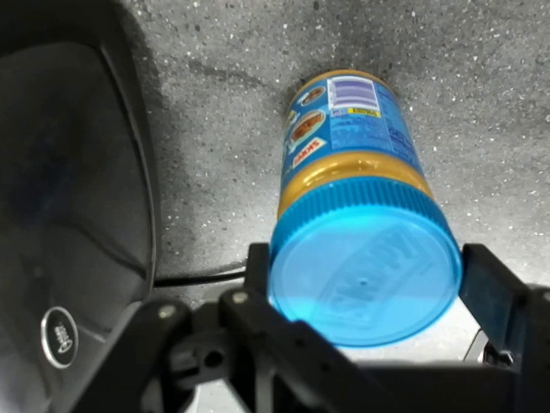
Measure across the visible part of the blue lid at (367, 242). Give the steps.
Physical size ≈ 6.7 cm
Opposite edges: (361, 346), (371, 177)
Apparent size = √((371 - 361)² + (346 - 177)²) = 169 px
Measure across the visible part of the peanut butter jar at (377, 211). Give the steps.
Physical size ≈ 6.8 cm
Opposite edges: (280, 199), (447, 221)
Apparent size = √((447 - 280)² + (221 - 199)²) = 168 px
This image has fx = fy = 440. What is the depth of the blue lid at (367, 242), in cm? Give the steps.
Distance from the camera = focal length × physical size / apparent size = 440 × 6.7 / 169 = 17.4 cm
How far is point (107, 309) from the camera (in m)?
0.25
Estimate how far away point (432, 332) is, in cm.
43.2
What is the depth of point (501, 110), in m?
0.28
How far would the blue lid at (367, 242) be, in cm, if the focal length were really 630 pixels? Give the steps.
Distance from the camera = focal length × physical size / apparent size = 630 × 6.7 / 169 = 25.0 cm
